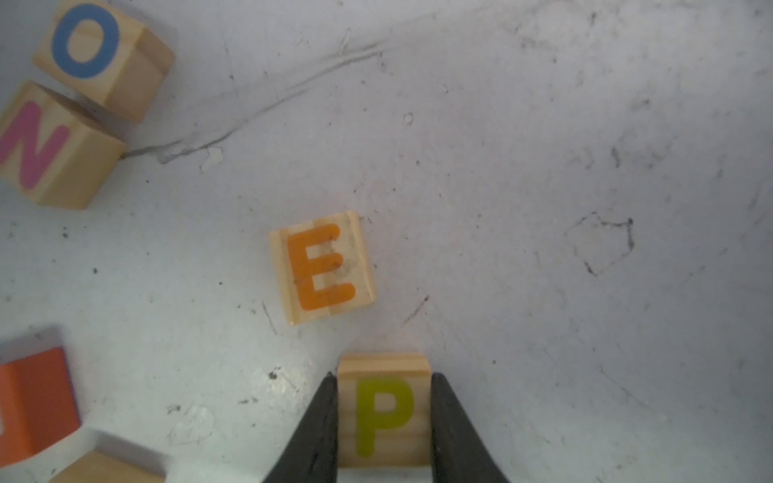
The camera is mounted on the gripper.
How far should the jaws open to grab the block at (318, 250)? Report lengths in metres. Format: JSON
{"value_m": 0.030}
